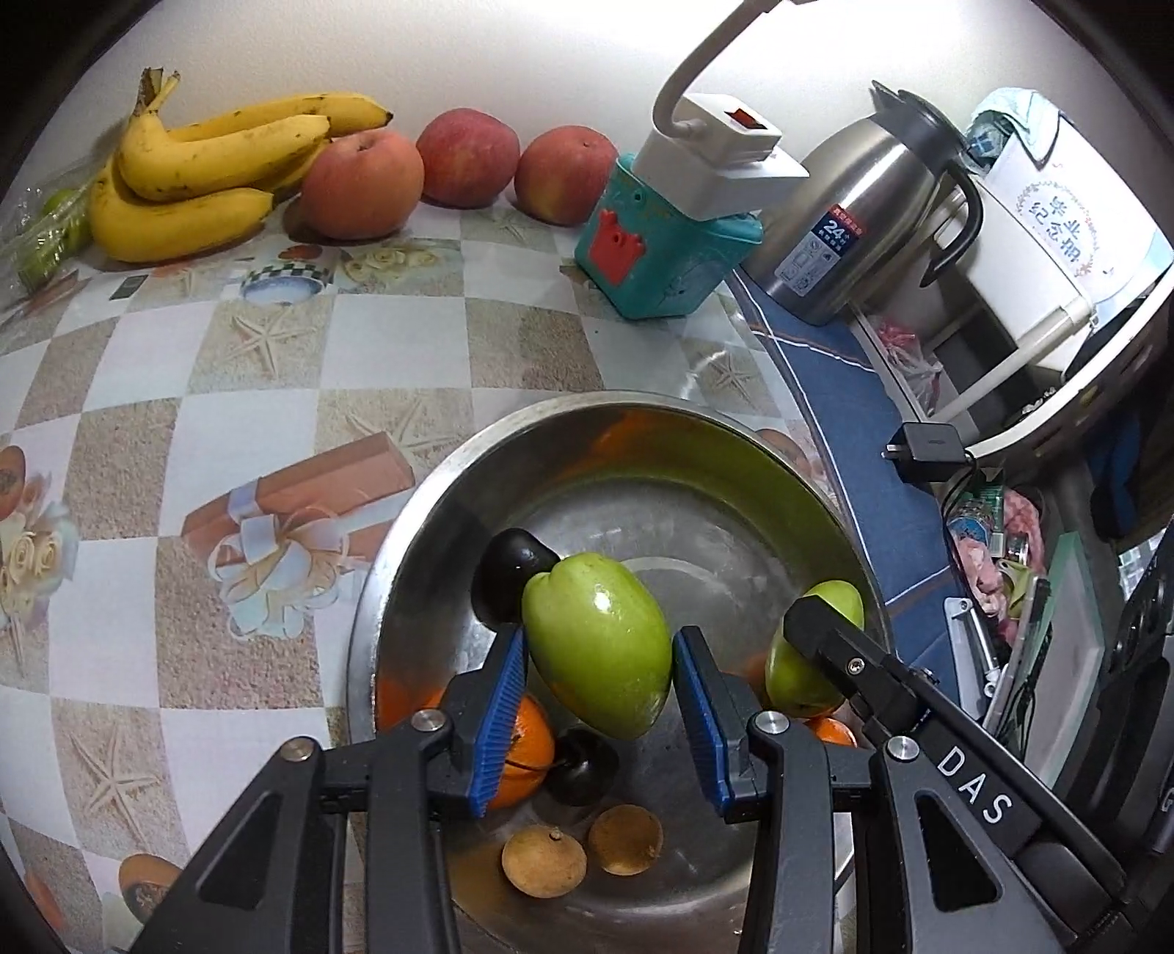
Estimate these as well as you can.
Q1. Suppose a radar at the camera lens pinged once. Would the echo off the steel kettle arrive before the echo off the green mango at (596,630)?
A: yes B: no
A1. B

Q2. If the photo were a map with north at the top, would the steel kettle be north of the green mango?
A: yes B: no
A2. A

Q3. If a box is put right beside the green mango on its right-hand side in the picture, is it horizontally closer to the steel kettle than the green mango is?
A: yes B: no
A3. A

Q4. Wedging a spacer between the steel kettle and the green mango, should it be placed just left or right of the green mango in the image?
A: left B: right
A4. B

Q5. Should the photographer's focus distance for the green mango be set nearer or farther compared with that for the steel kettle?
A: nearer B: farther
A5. A

